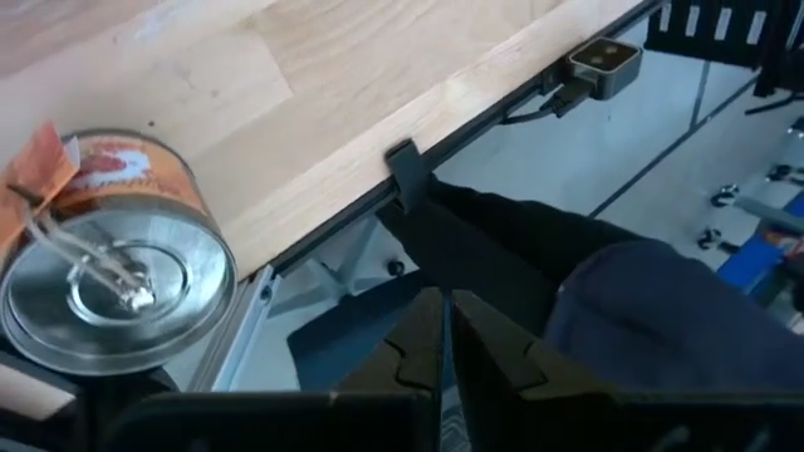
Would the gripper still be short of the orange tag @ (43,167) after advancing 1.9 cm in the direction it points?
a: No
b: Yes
b
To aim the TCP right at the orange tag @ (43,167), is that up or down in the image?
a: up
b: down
a
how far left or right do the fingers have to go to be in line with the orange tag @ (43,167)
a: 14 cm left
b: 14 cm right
a
